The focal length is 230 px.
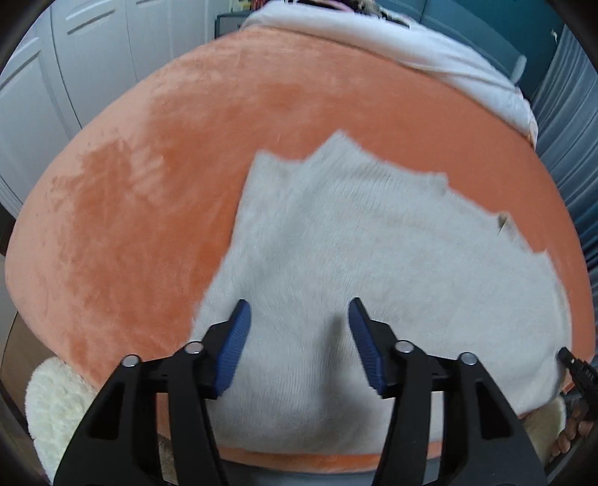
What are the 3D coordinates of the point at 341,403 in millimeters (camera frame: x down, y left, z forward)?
(97, -26, 113)

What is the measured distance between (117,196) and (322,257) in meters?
0.20

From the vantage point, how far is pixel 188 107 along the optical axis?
0.789 feet

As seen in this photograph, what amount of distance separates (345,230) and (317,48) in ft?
2.12

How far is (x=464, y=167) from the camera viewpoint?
302mm

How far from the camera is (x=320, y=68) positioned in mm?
384

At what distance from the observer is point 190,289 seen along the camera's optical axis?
142 millimetres

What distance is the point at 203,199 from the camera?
17.8 cm

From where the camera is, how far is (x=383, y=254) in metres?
0.17

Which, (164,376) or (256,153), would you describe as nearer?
(164,376)

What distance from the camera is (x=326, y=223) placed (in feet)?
0.56

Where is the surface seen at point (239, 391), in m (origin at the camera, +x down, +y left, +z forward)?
(0.085, 0.034, 0.108)

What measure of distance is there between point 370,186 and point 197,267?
161mm

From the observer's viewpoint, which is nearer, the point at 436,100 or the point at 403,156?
the point at 403,156

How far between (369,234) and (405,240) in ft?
0.12

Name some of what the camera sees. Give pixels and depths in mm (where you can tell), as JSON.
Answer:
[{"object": "pale grey fuzzy garment", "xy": [355, 243], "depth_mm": 168}, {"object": "orange plush blanket", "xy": [150, 224], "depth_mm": 158}, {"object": "white sheet", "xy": [411, 45]}]

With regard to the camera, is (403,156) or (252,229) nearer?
(252,229)

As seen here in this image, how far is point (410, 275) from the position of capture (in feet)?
0.54
